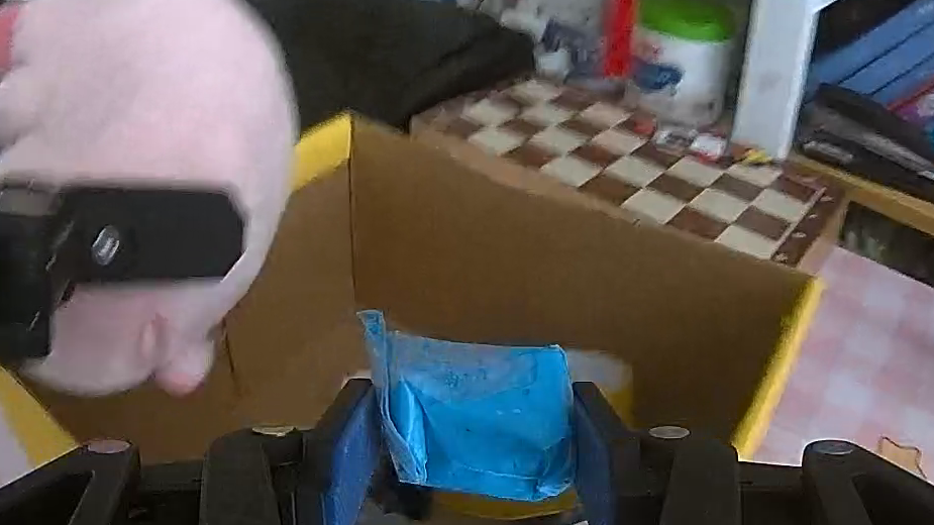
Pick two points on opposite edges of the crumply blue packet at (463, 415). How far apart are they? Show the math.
Physical size ≈ 2.9 cm
Edges: (448, 493), (477, 343)
Size in the image = √((477 − 448)² + (493 − 343)²) = 153 px
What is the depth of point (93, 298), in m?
0.132
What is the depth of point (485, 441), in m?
0.129
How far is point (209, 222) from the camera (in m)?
0.136
